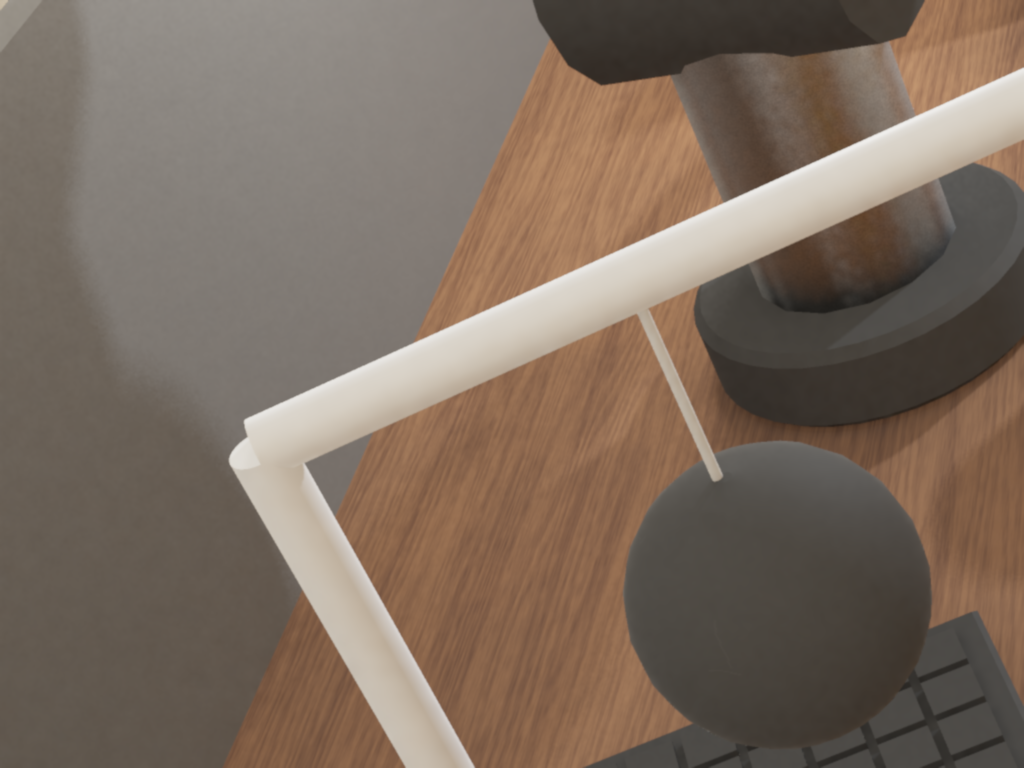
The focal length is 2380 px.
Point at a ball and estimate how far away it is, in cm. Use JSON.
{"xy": [778, 595], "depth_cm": 41.3}
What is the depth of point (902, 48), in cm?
111.0
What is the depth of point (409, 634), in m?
0.89
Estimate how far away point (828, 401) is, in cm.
87.4
